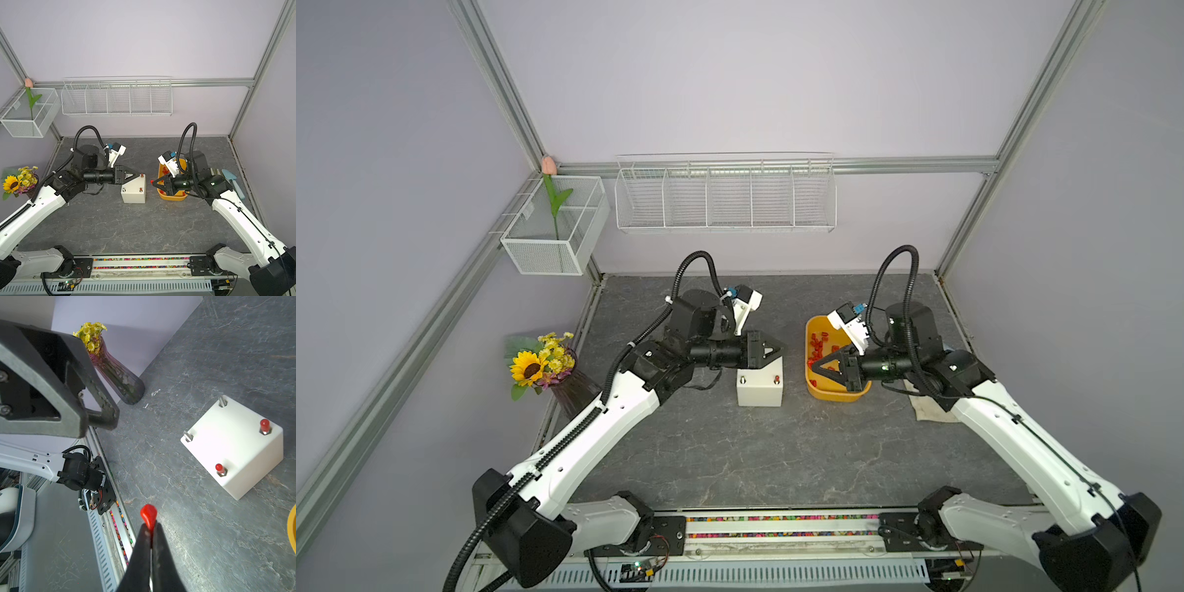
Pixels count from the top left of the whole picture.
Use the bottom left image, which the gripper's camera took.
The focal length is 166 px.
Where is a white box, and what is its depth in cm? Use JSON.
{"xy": [233, 447], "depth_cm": 24.5}
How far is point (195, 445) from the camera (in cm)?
28.3
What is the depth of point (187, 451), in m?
0.415
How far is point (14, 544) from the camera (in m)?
0.629
